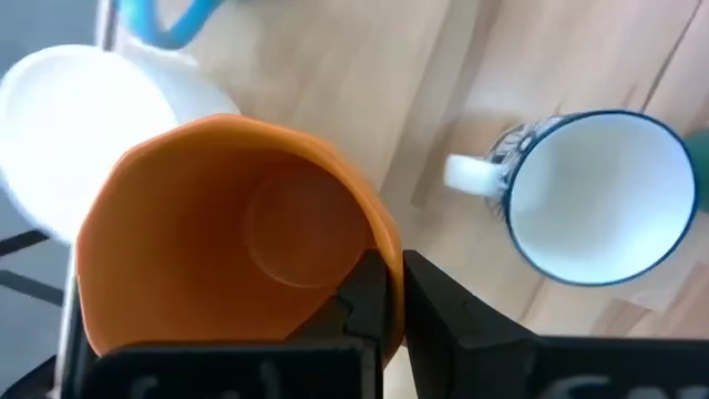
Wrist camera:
Could you estimate how far the spot at pixel x=152, y=22 is from the camera? Measure in cm. Digits only. 15
Tell me the distance between the camera and the orange cup at x=238, y=237. Measure in cm. Digits only. 16
I need to know if the white cup at x=83, y=115 is closer than 8 cm to the camera. Return a boolean. False
The spot at pixel x=216, y=224 and the spot at pixel x=551, y=276: which one is nearer to the camera? spot at pixel x=216, y=224
what is the distance from camera to the spot at pixel x=289, y=53 minus the distance to the spot at pixel x=315, y=288
Measure in cm. Digits only. 6
